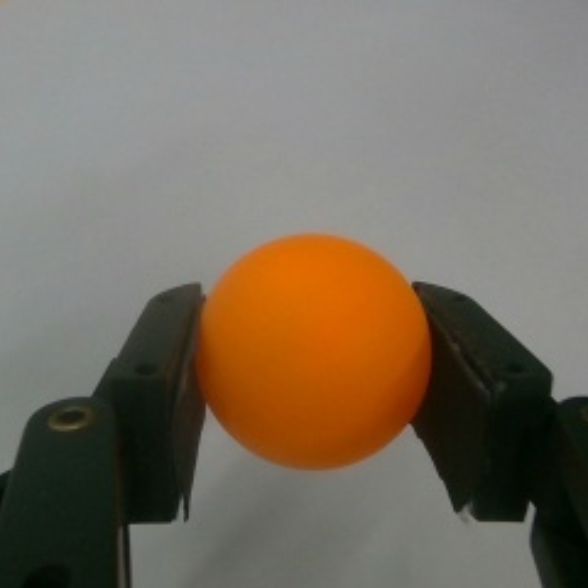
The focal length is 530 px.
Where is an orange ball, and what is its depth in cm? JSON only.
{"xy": [314, 341], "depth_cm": 6.7}
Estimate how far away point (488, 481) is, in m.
0.072
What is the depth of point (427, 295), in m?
0.091
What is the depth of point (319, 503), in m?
0.153
